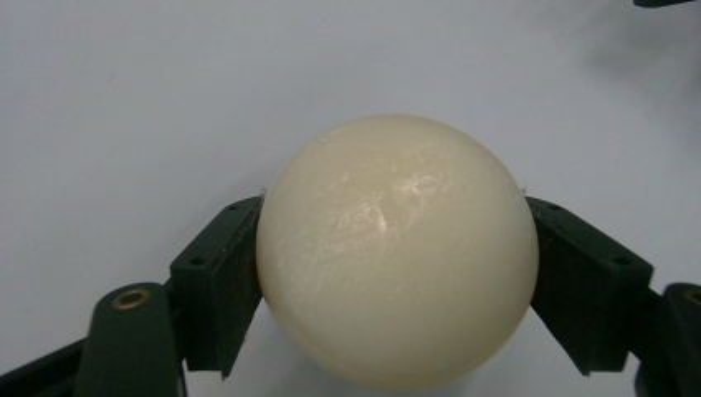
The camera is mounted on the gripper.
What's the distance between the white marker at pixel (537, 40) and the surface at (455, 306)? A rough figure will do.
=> I can't find the white marker in this picture.
Tell me the distance between the surface at (23, 108) and the surface at (121, 50). A rough figure will do.
=> The distance is about 55 mm.
How far does the surface at (311, 348) lie from the point of view of this shot? A rough figure will do.
=> Around 71 mm.
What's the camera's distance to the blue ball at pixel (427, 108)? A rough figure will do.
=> There isn't a blue ball in this view.
